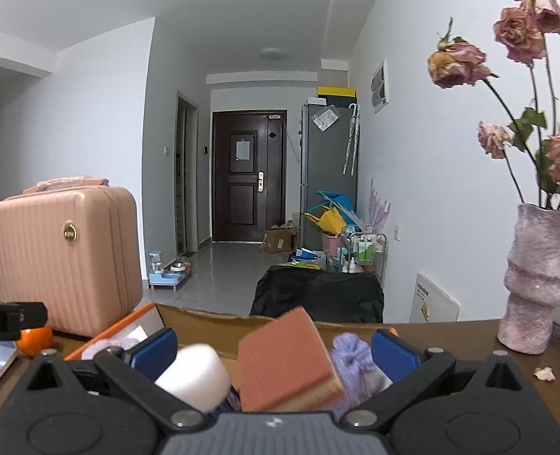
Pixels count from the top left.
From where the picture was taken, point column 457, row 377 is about 7 cm away.
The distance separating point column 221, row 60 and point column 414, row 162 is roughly 330 cm.
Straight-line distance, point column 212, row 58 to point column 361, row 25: 211 cm.
